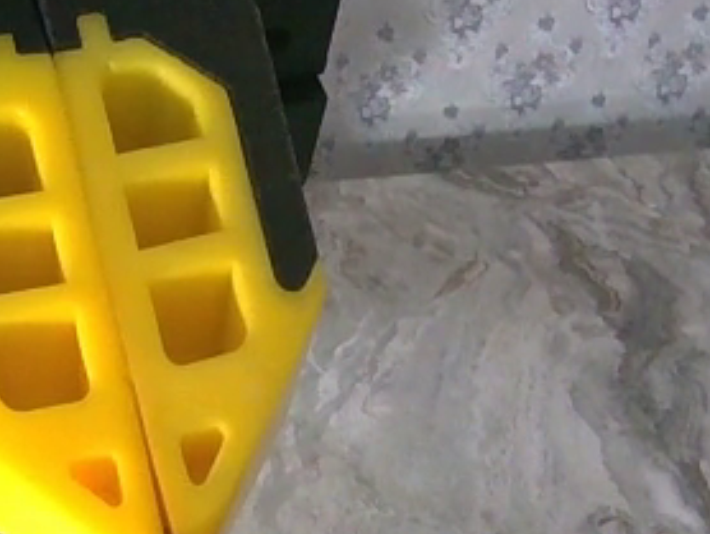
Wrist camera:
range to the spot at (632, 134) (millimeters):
833
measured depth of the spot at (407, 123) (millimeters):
768
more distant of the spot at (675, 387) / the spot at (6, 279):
spot at (675, 387)
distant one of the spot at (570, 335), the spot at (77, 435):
spot at (570, 335)
